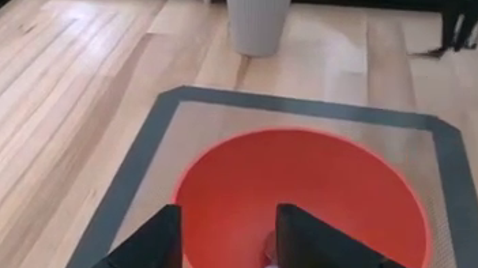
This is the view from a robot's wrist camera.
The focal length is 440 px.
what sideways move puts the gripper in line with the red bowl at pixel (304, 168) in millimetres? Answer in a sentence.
I'd say 73 millimeters right.
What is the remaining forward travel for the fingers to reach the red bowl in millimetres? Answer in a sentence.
I'd say 206 millimeters.
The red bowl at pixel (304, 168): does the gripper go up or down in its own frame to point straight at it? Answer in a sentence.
It's down.
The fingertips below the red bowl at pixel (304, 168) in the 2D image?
Yes.
